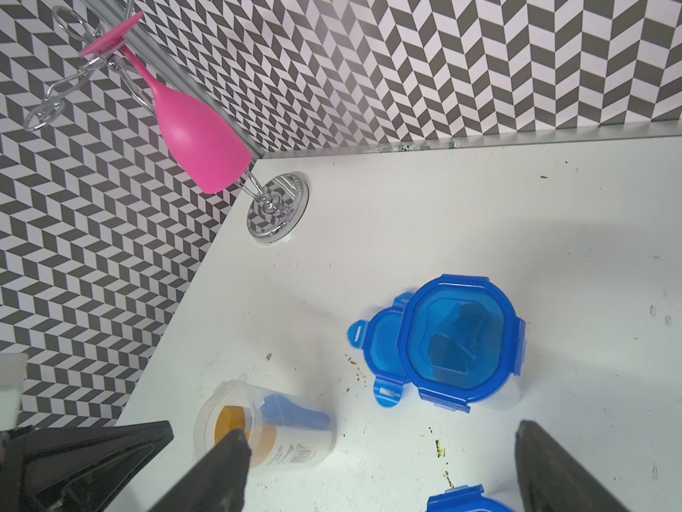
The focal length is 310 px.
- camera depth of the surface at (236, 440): 3.2 inches
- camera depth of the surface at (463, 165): 17.8 inches
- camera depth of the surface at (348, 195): 21.9 inches
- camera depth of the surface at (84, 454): 8.9 inches
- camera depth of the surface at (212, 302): 24.6 inches
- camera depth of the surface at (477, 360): 7.9 inches
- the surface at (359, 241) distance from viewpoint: 19.5 inches
